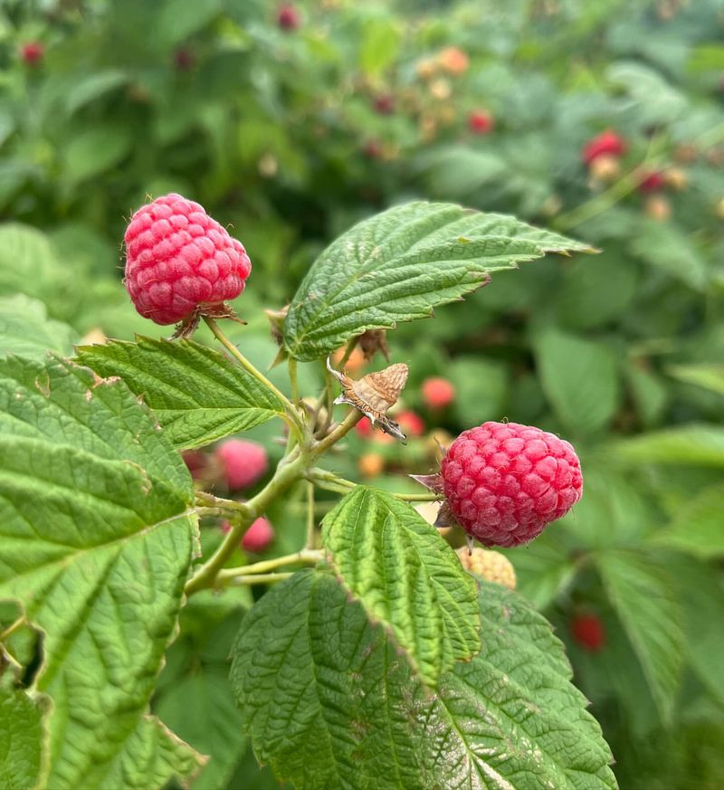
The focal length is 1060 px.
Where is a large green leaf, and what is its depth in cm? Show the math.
Position in the image: (406, 271)
Opposite edges: (284, 322), (580, 243)
Apparent span = sqrt((580 - 284)^2 + (322 - 243)^2) = 306 px
True span: about 4.8 cm
Depth = focal length * true span / apparent span = 1060 * 4.8 / 306 = 16.6 cm
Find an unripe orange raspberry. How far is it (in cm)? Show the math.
Position in the image: (488, 566)
Opposite edges: (457, 550), (515, 579)
Apparent span = sqrt((515 - 457)^2 + (579 - 550)^2) = 65 px
True span: about 1.1 cm
Depth = focal length * true span / apparent span = 1060 * 1.1 / 65 = 17.9 cm
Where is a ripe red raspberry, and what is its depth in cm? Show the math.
Position in the image: (509, 480)
Opposite edges: (442, 486), (580, 475)
Apparent span = sqrt((580 - 442)^2 + (486 - 475)^2) = 138 px
True span: about 2.0 cm
Depth = focal length * true span / apparent span = 1060 * 2.0 / 138 = 15.4 cm
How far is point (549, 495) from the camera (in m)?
0.153
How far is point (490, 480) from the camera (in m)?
0.150
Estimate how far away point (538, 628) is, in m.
0.171
